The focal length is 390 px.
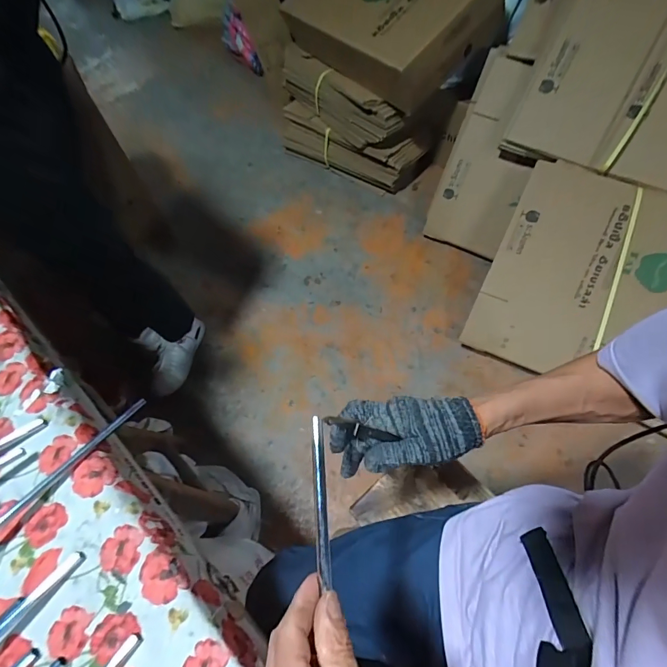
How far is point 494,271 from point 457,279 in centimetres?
24.3

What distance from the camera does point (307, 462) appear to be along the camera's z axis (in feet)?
3.75

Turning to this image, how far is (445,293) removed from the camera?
144.4 centimetres

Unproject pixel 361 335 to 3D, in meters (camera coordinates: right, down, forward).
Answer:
(0.097, 0.006, 1.338)

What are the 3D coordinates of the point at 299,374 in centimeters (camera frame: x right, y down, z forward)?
(-11.1, 13.4, 127.8)

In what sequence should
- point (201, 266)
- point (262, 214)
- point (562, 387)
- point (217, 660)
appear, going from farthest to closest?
point (262, 214) → point (201, 266) → point (562, 387) → point (217, 660)

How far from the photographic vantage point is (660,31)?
46.47 inches

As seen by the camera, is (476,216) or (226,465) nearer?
(226,465)

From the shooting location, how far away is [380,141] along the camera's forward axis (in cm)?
150.7

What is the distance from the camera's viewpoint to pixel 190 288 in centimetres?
145.0

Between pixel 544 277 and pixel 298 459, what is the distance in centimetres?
93.6

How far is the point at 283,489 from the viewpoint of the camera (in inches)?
43.95

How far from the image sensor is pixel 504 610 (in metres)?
0.38

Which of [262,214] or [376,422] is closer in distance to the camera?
[376,422]

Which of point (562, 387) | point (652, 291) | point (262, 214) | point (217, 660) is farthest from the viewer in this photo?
point (262, 214)

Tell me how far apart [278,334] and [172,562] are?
0.99 metres

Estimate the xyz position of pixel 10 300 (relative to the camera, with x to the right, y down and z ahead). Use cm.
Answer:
(-48.8, -5.0, 59.2)

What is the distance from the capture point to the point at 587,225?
120.2 centimetres

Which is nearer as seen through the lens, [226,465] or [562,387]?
[562,387]

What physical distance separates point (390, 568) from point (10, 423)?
47.9cm

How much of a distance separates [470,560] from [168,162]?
1983 mm

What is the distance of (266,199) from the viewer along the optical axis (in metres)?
1.62

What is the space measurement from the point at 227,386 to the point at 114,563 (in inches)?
35.39
